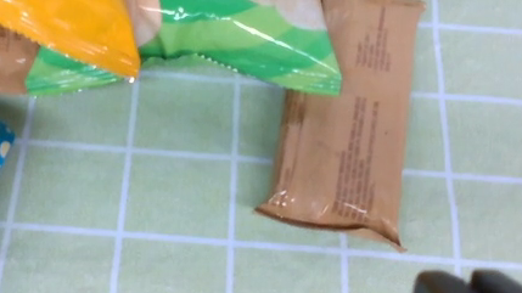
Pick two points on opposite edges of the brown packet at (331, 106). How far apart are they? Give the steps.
Real size: about 5.5 cm
Endpoints: (286, 95), (408, 125)
Size in the image = sqrt((408 - 286)^2 + (125 - 95)^2) = 126 px
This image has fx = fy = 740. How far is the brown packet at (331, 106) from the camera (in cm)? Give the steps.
Depth = focal length * real size / size in the image = 740 * 5.5 / 126 = 32.3 cm
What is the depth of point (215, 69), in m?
0.356
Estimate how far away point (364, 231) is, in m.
0.310
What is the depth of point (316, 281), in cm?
31.3
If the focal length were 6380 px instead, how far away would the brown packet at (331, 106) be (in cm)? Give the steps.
Depth = focal length * real size / size in the image = 6380 * 5.5 / 126 = 278.5 cm
